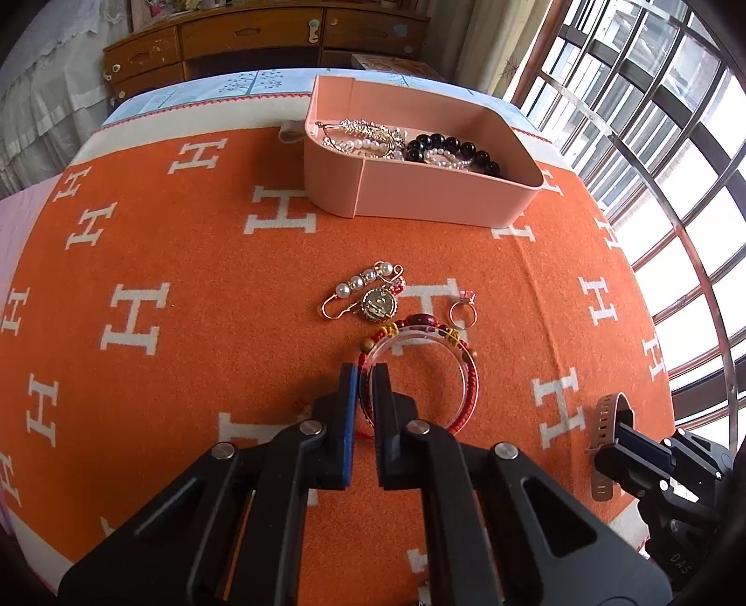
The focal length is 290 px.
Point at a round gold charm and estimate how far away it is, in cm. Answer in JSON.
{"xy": [379, 301], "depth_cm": 15.6}
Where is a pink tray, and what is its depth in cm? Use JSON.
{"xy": [348, 186], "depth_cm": 16.2}
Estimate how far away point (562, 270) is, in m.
0.202
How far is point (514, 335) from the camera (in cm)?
16.5
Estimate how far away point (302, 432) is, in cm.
7.3
